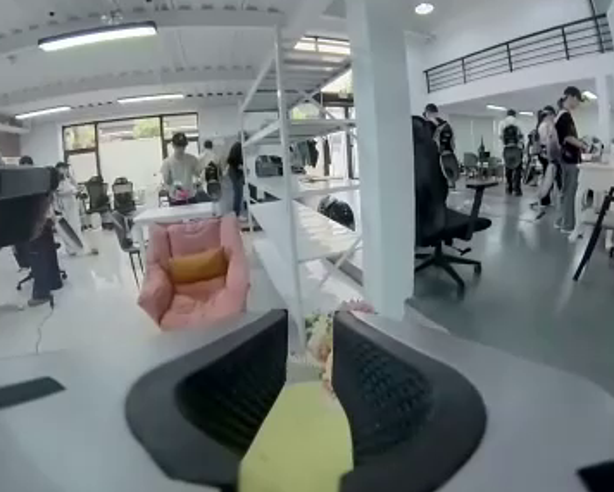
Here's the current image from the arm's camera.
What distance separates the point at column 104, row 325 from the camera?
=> 197 cm.
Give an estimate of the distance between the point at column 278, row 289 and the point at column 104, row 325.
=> 157 cm.
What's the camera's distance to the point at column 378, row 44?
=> 108 cm.
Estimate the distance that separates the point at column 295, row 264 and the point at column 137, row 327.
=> 154 cm.
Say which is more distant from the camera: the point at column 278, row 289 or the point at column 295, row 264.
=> The point at column 278, row 289.
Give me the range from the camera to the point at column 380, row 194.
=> 135 cm.
